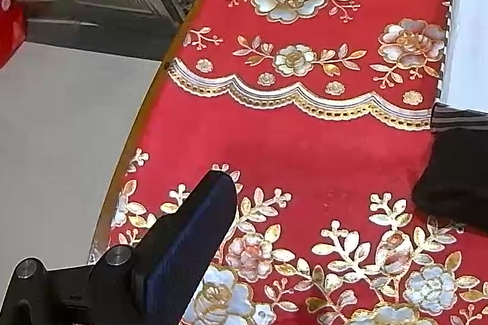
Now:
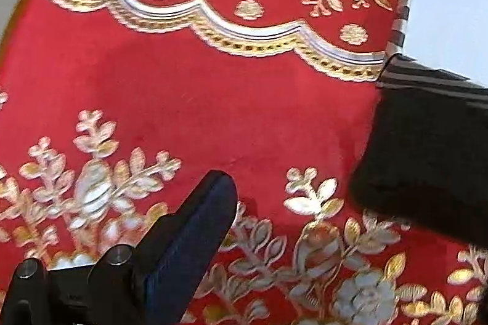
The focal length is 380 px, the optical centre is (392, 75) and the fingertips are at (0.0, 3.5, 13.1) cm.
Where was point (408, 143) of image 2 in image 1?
[452, 163]
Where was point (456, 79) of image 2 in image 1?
[480, 115]
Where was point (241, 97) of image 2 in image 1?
[333, 148]
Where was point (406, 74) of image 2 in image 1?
[447, 118]
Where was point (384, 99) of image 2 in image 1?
[437, 140]
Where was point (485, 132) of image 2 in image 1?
out of view
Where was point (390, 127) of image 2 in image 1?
[440, 158]
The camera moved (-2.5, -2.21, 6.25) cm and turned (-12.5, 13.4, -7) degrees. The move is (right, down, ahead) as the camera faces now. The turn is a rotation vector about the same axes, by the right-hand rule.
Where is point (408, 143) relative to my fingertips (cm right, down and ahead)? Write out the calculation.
Same point in image 1: (452, 163)
Lens distortion: small
With the camera's turn undone = (452, 163) rotated by (12.5, -13.4, 7) degrees = (356, 79)
Parallax in y = 79 - 143 = -64 px
Pixels from centre = 79 - 75 = 4 px
Depth = (focal length * move down - pixels from centre * move ahead) / parallax = (380 * (-2.21) - 4 * 6.25) / (-64) = (-839.8 - 25) / (-64) = -864.8 / (-64) = 13.5 cm
Right of the camera = (x - centre x) * depth / focal length = (408 - 392) * 13.5 / 380 = 0.6 cm
Down from the camera = (y - centre y) * depth / focal length = (143 - 75) * 13.5 / 380 = 2.4 cm
Offset = (right, down, depth) - fingertips = (0.6, 2.4, 13.5) - (0.0, 3.5, 13.1) = (0.6, -1.1, 0.4) cm
Between the fingers? maybe
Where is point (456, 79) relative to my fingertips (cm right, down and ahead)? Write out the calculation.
Same point in image 1: (480, 115)
Lens distortion: small
With the camera's turn undone = (480, 115) rotated by (12.5, -13.4, 7) degrees = (389, 36)
Parallax in x = 389 - 456 = -67 px
Pixels from centre = 389 - 392 = -3 px
Depth = (focal length * move right - pixels from centre * move ahead) / parallax = (380 * (-2.5) - (-3) * 6.25) / (-67) = (-950 - (-18.75)) / (-67) = -931.25 / (-67) = 13.9 cm
Right of the camera = (x - centre x) * depth / focal length = (456 - 392) * 13.9 / 380 = 2.3 cm
Down from the camera = (y - centre y) * depth / focal length = (79 - 75) * 13.9 / 380 = 0.1 cm
Offset = (right, down, depth) - fingertips = (2.3, 0.1, 13.9) - (0.0, 3.5, 13.1) = (2.3, -3.4, 0.8) cm
Between the fingers? no
